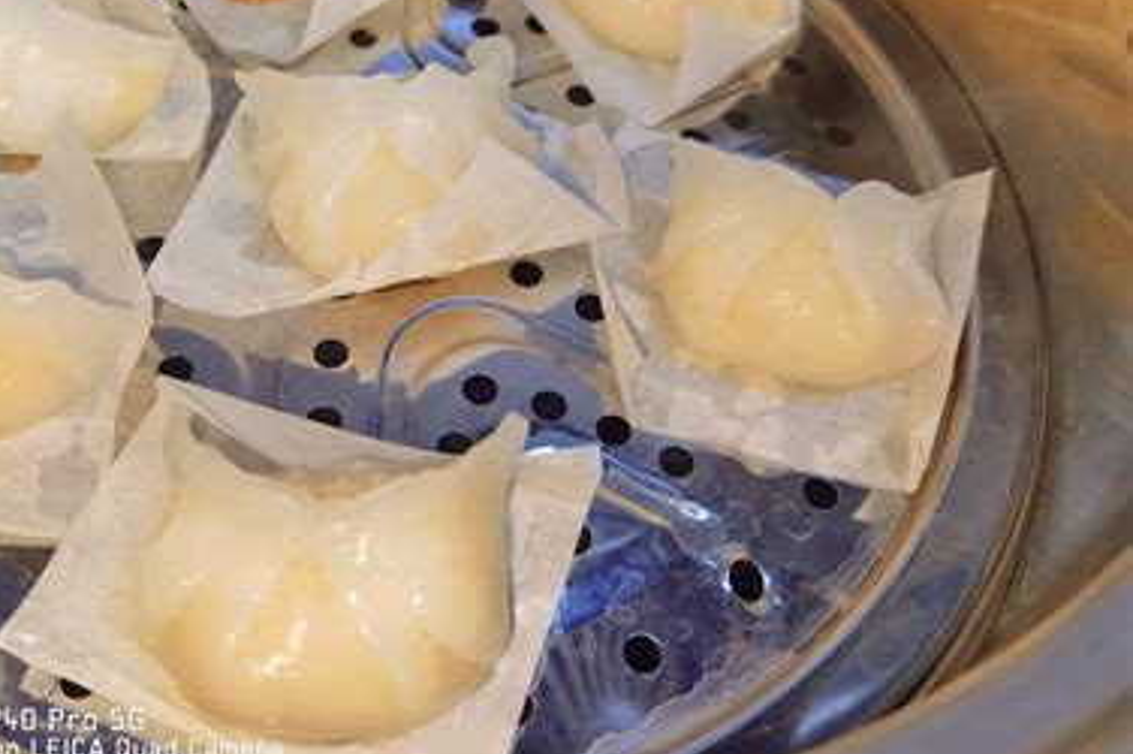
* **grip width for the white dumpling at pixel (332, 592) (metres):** 0.061
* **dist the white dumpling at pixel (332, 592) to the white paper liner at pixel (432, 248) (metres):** 0.080
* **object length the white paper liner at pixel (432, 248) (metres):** 0.091
